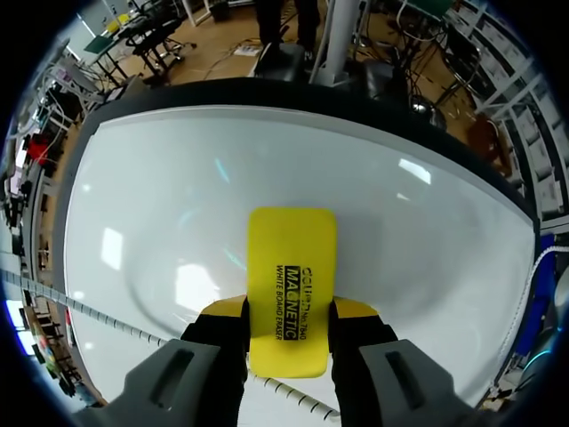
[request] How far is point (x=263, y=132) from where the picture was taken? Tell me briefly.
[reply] Seen from the camera, point (x=263, y=132) lies at a depth of 13.9 centimetres.
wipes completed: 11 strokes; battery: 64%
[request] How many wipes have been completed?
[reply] 11 strokes have been completed.
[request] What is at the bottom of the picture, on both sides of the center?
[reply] The gripper's two fingers
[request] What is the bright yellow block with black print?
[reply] A magnetic whiteboard eraser
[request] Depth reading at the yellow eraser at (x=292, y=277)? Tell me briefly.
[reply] The yellow eraser at (x=292, y=277) appears at a camera distance of 9.1 centimetres.
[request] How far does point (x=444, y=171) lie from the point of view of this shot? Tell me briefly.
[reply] Point (x=444, y=171) appears at a camera distance of 13.1 centimetres.
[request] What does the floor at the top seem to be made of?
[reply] Wood or a wood-look material
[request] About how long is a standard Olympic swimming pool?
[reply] An Olympic swimming pool is 50 meters long.
